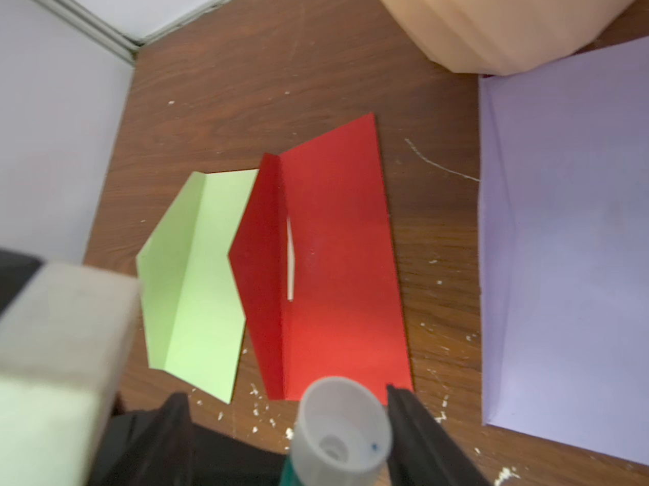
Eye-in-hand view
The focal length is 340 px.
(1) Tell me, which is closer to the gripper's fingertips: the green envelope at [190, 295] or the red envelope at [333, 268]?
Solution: the red envelope
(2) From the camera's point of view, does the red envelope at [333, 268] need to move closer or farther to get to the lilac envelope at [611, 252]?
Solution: closer
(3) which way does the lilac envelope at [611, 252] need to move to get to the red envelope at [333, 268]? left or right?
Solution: left
